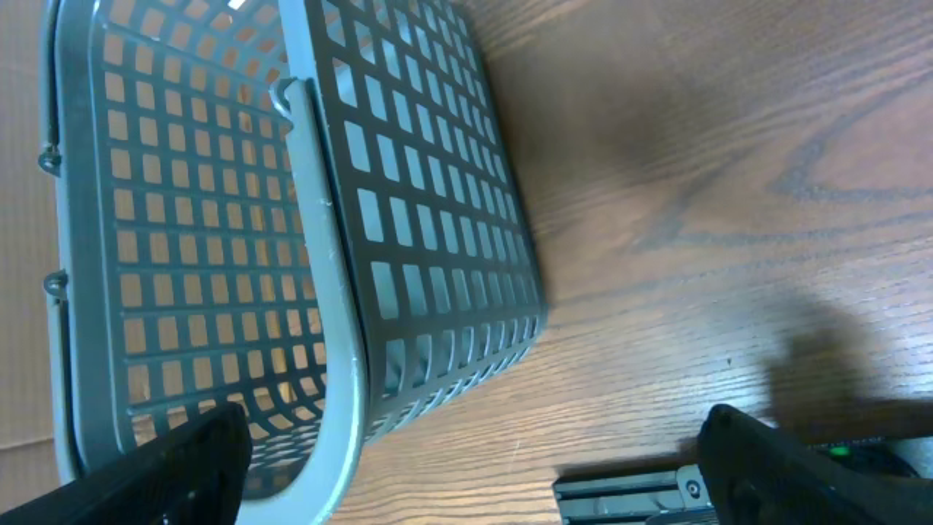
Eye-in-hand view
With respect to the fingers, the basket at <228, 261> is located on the left.
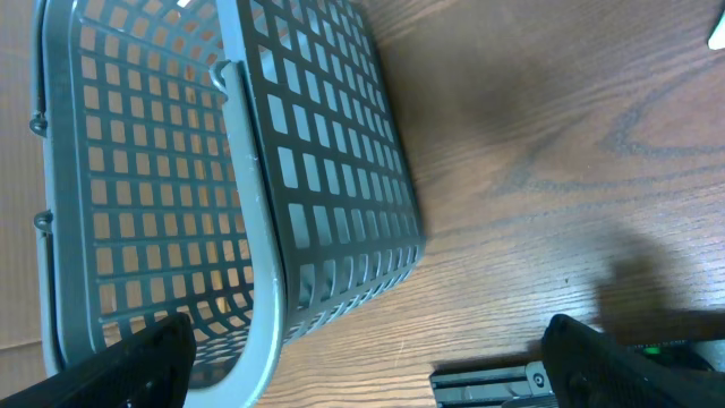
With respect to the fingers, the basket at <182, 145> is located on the left.
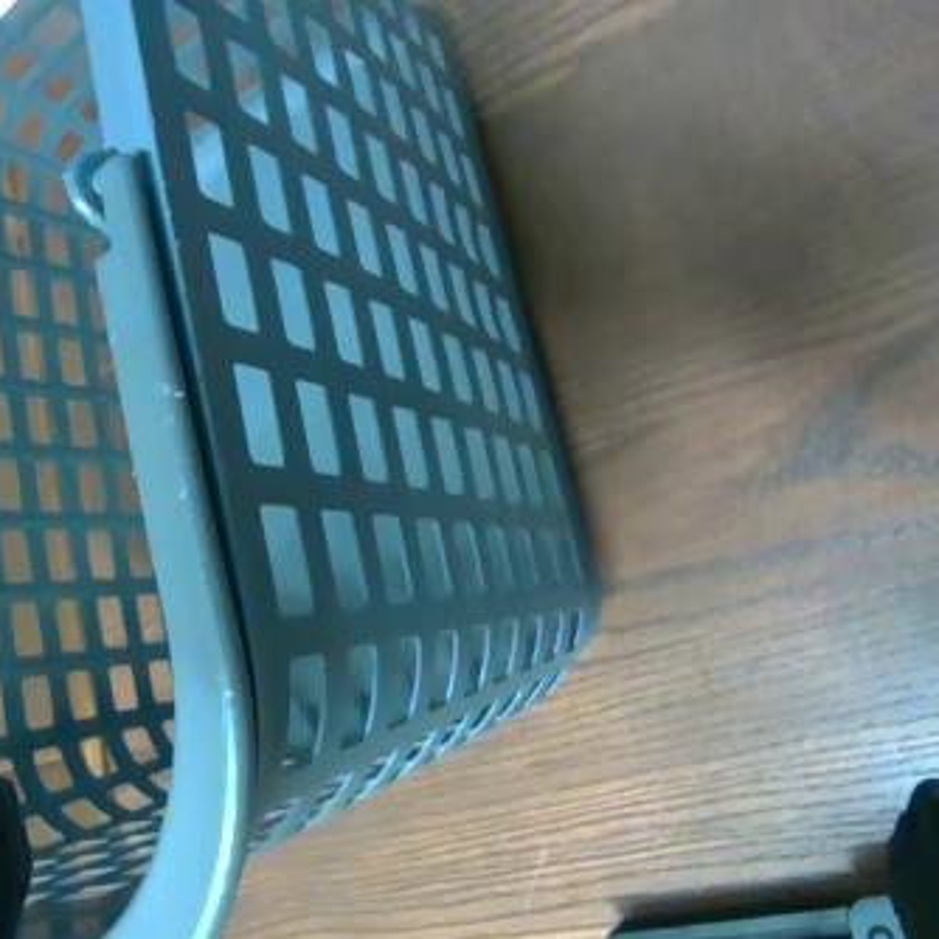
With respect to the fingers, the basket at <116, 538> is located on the left.
